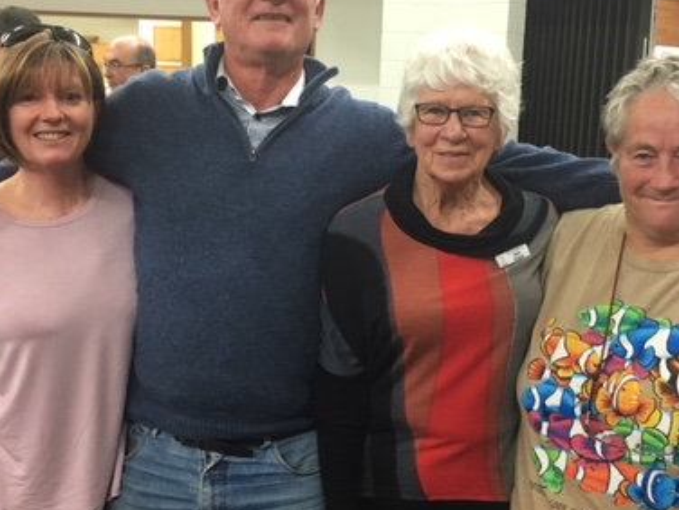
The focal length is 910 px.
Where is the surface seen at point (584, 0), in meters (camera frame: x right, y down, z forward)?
(1.73, -1.79, 6.36)

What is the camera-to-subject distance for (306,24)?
5.72 feet

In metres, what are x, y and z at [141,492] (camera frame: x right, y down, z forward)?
(-0.38, 0.45, 1.73)

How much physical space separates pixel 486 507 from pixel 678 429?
41cm

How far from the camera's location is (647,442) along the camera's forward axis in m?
1.42

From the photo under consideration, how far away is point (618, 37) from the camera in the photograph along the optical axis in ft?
20.7

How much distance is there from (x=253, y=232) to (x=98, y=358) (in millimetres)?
376

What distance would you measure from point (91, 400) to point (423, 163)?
754 millimetres

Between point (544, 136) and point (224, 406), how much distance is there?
18.3 feet

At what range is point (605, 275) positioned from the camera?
5.03 ft

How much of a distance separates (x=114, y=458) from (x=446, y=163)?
846mm

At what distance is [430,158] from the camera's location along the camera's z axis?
1.60 metres

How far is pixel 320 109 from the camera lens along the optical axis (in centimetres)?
174

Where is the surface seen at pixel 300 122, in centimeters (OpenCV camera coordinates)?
(-7, -25, 171)

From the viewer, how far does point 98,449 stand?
1713 millimetres

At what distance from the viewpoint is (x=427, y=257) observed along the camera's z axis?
5.26ft

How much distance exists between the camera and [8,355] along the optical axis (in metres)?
1.66

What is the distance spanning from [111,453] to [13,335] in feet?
0.96
